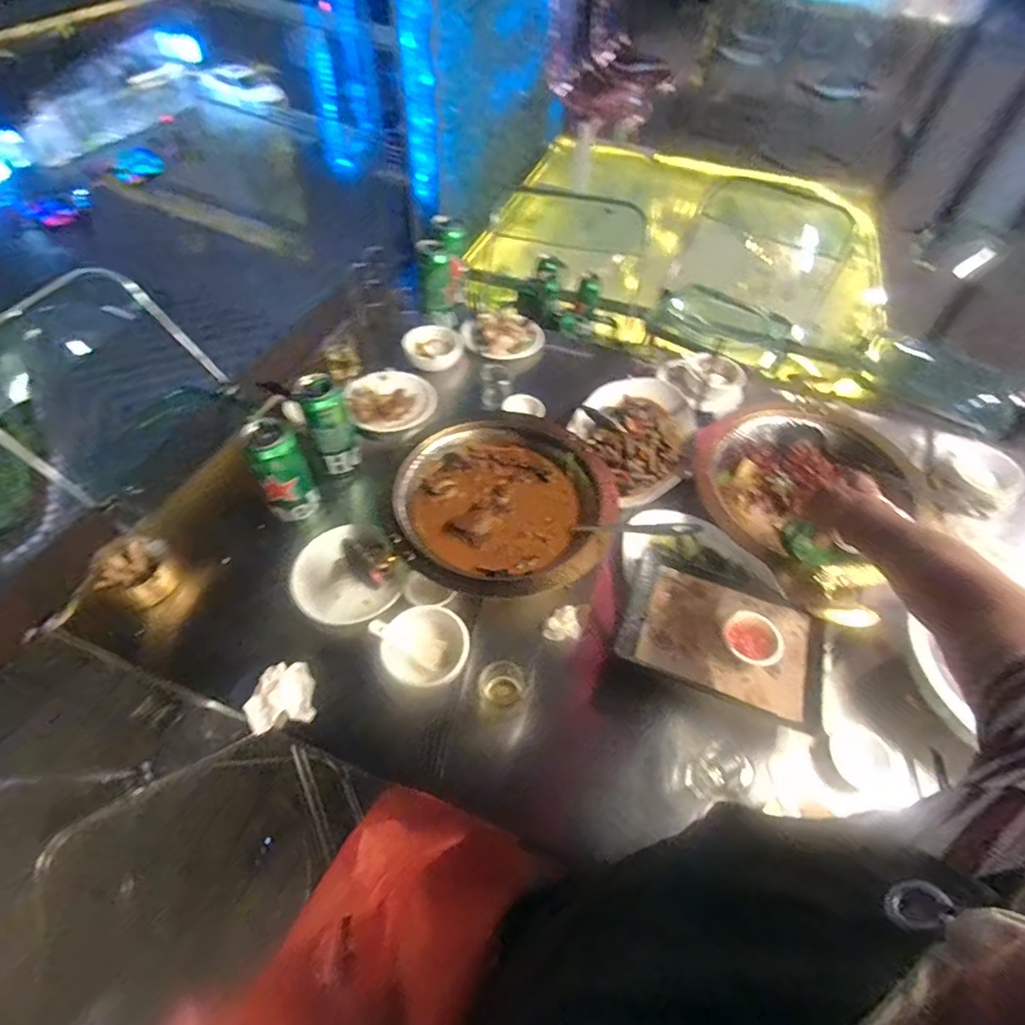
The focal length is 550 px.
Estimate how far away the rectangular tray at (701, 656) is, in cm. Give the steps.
Opposite edges: (626, 607), (822, 687)
Physical span ≈ 27.4 cm
Apparent span = sqrt((822 - 626)^2 + (687 - 607)^2) = 212 px
Distance from the camera = focal length * physical span / apparent span = 550 * 27.4 / 212 = 71.1 cm
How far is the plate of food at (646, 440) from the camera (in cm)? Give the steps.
Opposite edges: (603, 384), (674, 487)
Physical span ≈ 22.2 cm
Apparent span = sqrt((674 - 603)^2 + (487 - 384)^2) = 125 px
Distance from the camera = focal length * physical span / apparent span = 550 * 22.2 / 125 = 97.7 cm
